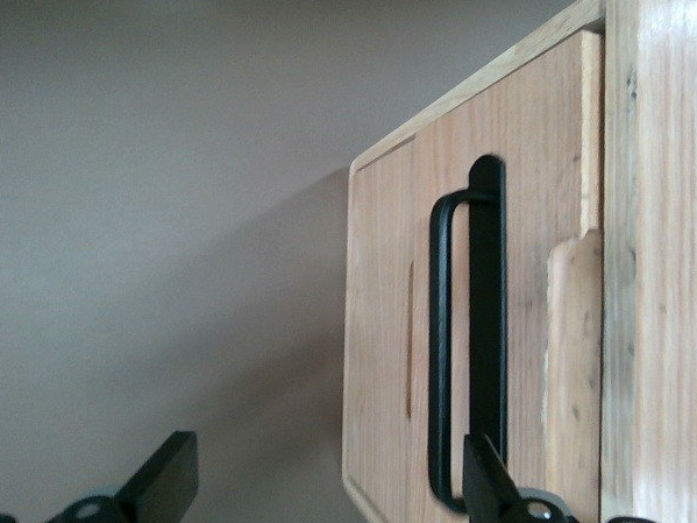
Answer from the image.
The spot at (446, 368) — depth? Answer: 0.237 m
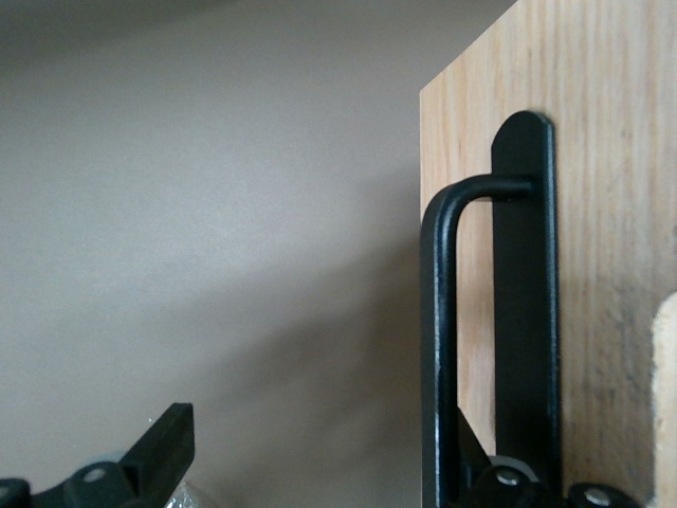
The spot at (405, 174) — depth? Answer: 0.379 m
